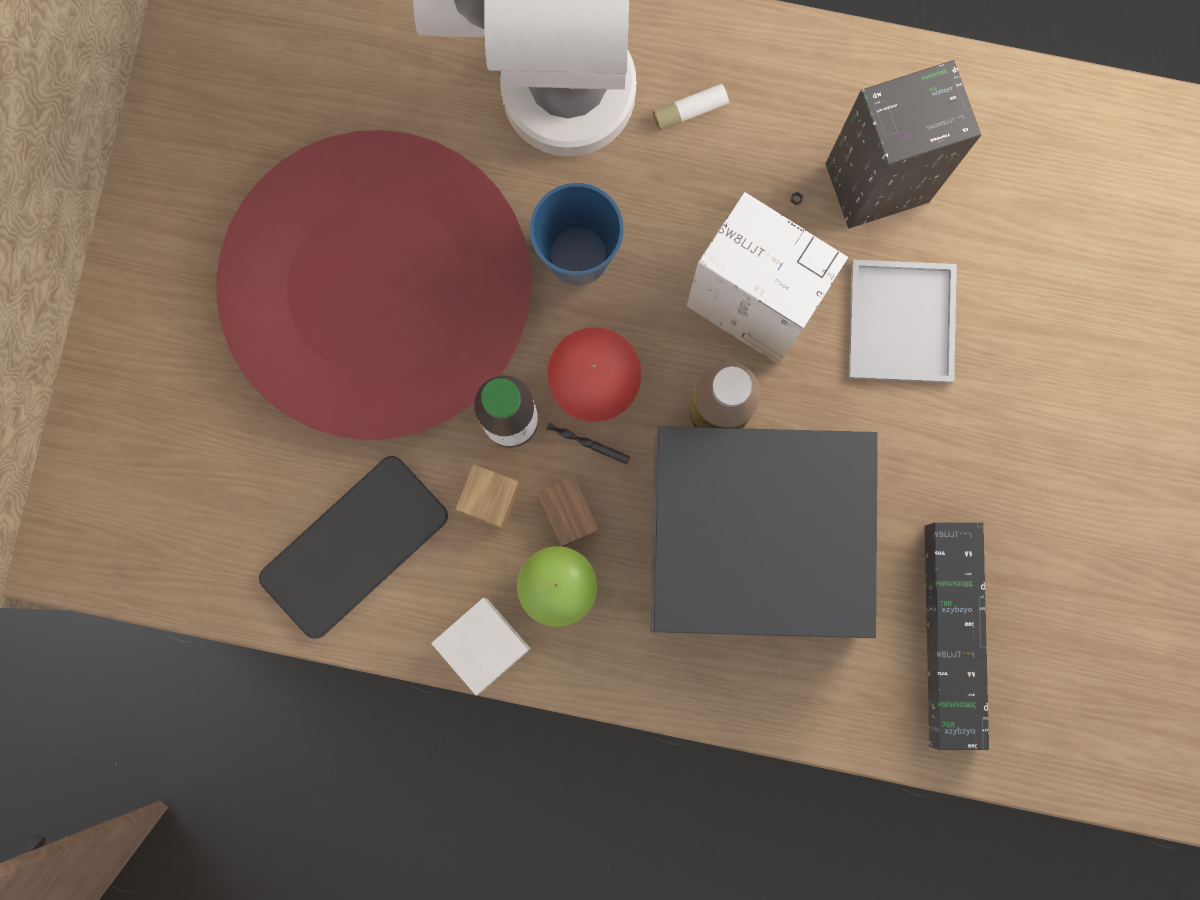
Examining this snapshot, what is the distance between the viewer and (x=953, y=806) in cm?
210.8

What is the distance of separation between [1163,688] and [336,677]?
1112mm

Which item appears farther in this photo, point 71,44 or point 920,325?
point 920,325

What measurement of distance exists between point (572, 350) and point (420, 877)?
100.6cm

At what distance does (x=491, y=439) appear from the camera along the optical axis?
1390 millimetres

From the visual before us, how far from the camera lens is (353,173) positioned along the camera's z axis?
1.416m

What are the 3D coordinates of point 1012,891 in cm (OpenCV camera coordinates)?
(53.0, 56.7, 209.6)

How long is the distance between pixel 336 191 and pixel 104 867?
99.0 centimetres

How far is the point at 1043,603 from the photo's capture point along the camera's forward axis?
1.387 m

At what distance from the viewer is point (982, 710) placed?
4.382 feet

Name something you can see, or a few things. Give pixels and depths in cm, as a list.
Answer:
- box [901, 143]: 122.6 cm
- bottle [506, 411]: 126.3 cm

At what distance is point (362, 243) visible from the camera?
1417 millimetres

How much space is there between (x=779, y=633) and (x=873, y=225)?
378 millimetres

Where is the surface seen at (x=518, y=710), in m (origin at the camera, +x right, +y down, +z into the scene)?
(-0.106, 0.338, 2.121)

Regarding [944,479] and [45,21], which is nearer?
[45,21]

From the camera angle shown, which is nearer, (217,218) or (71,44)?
(71,44)

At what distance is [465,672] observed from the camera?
132.6cm

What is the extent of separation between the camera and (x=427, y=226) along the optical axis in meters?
1.418
